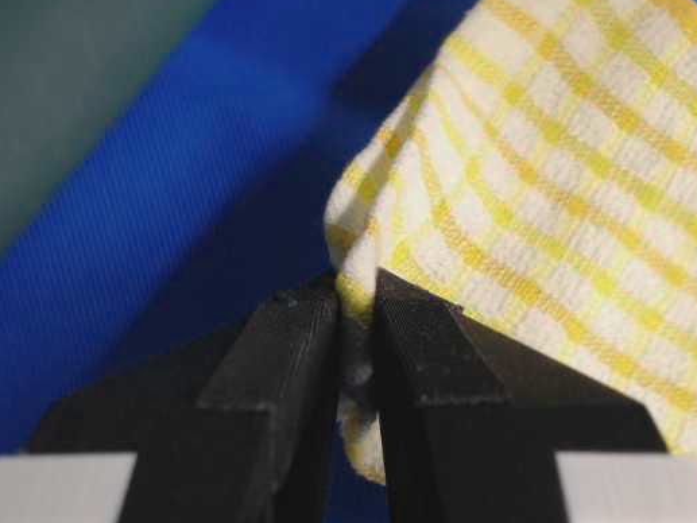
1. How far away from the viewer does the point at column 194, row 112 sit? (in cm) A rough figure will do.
18 cm
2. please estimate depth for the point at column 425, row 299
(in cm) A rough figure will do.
13 cm
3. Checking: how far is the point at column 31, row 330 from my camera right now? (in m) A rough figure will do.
0.17 m
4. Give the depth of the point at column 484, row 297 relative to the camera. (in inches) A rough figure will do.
7 in
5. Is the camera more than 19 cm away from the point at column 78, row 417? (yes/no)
no
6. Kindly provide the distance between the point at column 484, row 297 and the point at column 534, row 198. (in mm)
25 mm
